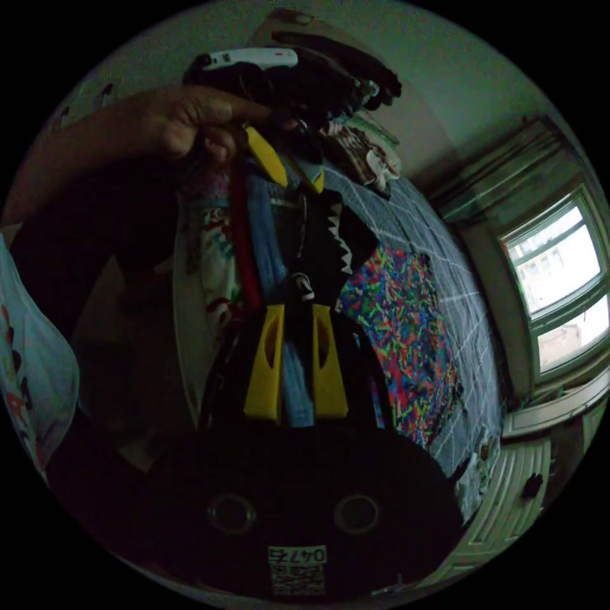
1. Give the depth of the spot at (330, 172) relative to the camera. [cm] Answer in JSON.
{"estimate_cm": 46.6}
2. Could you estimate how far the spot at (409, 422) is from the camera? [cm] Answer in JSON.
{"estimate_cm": 30.4}
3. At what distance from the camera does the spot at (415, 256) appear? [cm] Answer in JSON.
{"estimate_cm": 55.4}
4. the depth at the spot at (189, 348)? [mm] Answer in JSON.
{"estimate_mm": 205}
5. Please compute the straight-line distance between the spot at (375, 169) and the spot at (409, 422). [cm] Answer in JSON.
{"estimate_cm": 79.5}
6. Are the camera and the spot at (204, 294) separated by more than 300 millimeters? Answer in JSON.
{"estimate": false}
